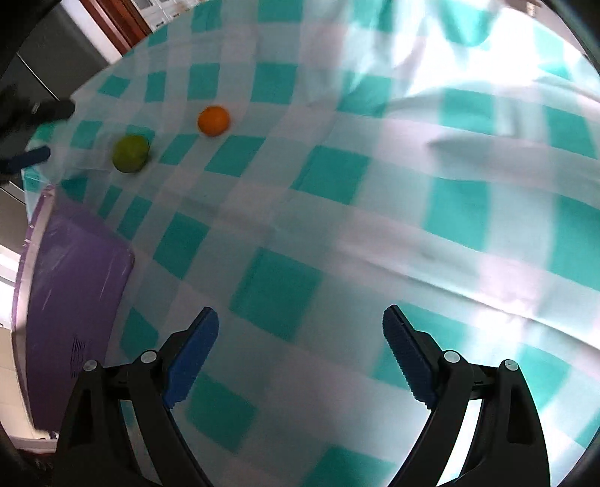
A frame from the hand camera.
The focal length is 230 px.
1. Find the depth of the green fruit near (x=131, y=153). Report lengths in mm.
252
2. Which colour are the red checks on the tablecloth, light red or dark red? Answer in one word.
Teal
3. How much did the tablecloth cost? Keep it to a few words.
Can't tell from a photo.
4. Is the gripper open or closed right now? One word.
Open
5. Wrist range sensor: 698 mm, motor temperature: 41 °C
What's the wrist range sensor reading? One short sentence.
The wrist range sensor reads 698 mm.
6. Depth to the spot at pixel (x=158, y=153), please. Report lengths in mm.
281
